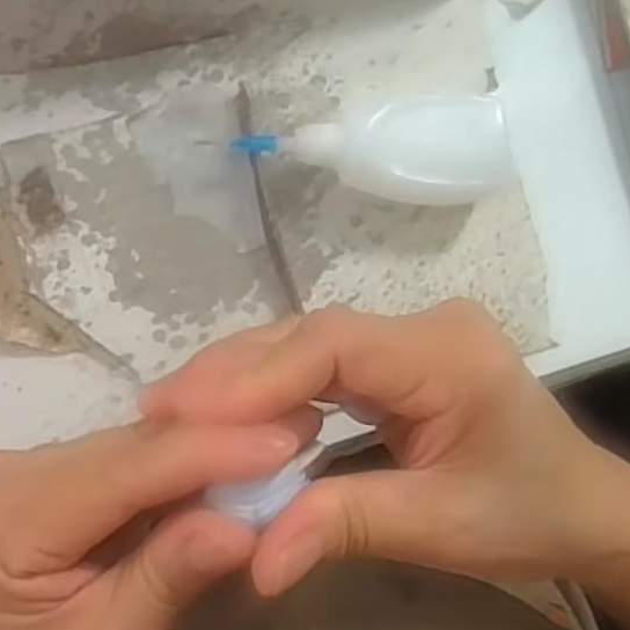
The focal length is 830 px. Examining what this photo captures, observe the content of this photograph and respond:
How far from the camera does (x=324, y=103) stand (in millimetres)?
331

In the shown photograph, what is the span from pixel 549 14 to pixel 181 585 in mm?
279

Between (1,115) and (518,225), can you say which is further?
(518,225)

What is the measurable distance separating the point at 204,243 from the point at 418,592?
0.496ft

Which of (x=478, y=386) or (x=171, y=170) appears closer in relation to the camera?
(x=478, y=386)

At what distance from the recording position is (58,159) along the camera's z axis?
12.22 inches

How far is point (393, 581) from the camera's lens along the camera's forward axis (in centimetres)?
29.8

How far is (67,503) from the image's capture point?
202mm

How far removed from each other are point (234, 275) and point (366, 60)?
103mm

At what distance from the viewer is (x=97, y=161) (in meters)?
0.31

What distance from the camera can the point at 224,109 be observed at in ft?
1.05

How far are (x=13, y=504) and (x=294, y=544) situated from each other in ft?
0.24

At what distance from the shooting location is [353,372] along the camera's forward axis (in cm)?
20.6

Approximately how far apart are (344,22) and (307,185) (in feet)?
0.22

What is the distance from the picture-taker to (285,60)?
328 mm

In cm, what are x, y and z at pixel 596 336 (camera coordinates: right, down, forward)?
(12.5, 0.9, 36.7)

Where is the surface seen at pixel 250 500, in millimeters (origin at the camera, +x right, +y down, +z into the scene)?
(-16, 46, 209)

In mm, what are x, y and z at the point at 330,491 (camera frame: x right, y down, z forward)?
(4, 45, 212)

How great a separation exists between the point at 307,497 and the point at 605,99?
0.24 meters

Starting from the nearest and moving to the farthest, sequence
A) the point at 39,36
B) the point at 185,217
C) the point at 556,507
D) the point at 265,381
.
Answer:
the point at 265,381, the point at 556,507, the point at 39,36, the point at 185,217

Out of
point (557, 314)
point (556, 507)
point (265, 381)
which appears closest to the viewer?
point (265, 381)

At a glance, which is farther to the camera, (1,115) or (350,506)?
(1,115)

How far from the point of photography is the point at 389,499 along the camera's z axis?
215mm
